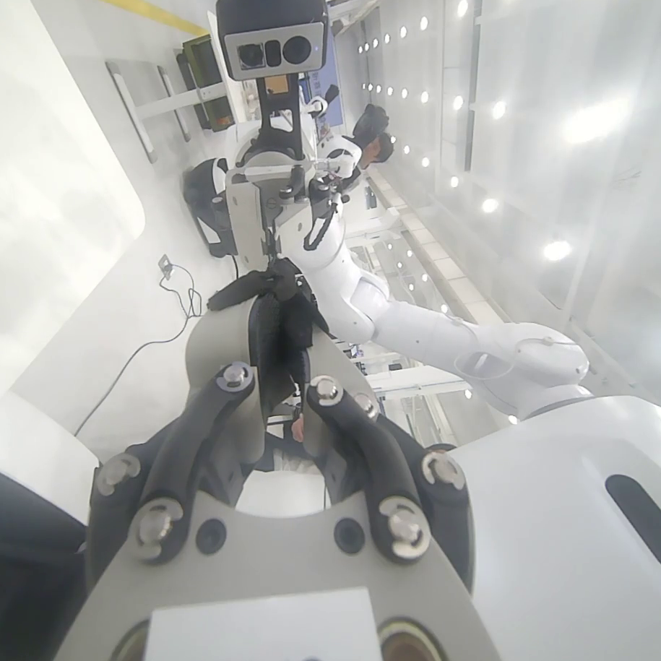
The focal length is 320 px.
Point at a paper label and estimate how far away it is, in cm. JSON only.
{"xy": [255, 639], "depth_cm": 4.6}
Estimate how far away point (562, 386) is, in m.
0.45
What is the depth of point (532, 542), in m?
0.27
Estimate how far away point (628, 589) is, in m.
0.23
